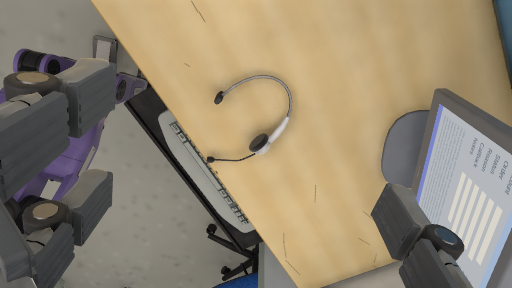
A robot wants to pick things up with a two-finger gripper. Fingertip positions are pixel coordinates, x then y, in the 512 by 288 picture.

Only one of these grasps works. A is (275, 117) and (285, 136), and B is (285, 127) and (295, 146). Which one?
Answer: A

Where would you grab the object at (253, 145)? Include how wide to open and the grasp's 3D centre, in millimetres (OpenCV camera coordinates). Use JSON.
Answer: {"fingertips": [[262, 128], [275, 148]], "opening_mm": 56, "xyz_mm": [29, -12, 711]}

